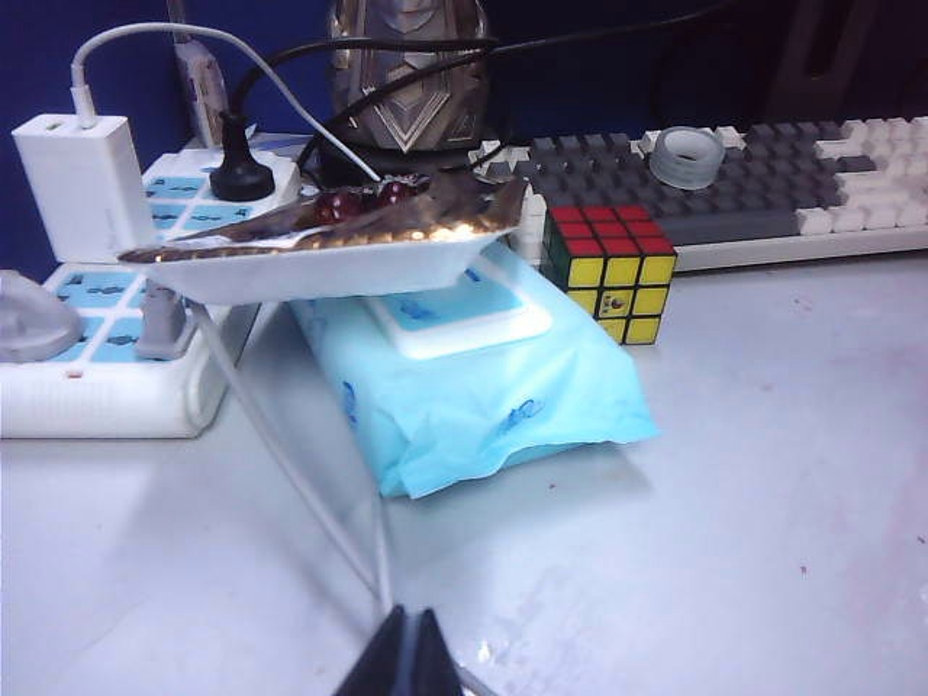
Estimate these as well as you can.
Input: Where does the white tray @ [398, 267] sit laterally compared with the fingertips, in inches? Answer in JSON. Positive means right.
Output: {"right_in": -0.7}
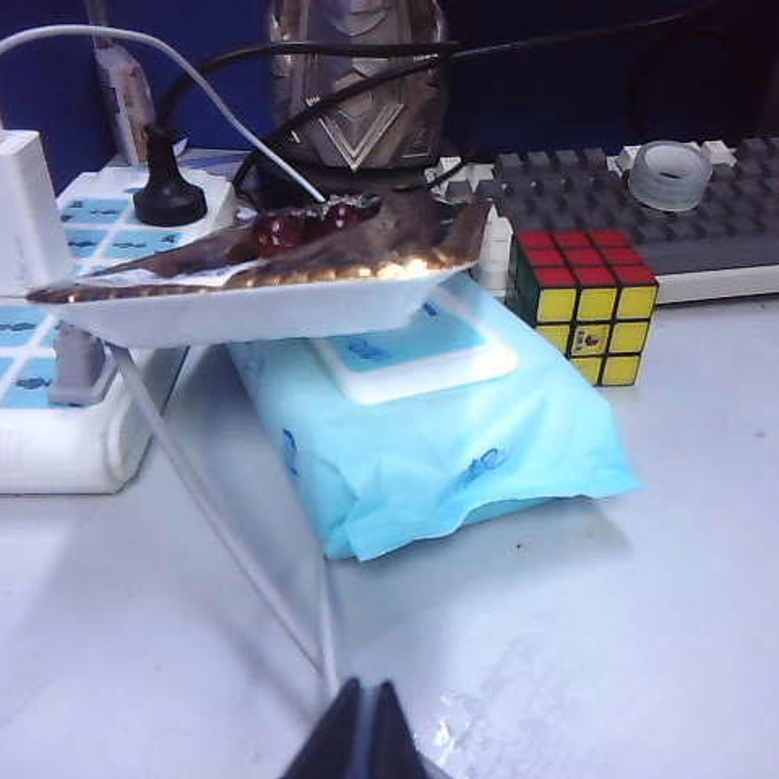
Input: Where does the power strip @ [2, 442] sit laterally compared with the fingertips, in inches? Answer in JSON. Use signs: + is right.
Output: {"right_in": -6.0}
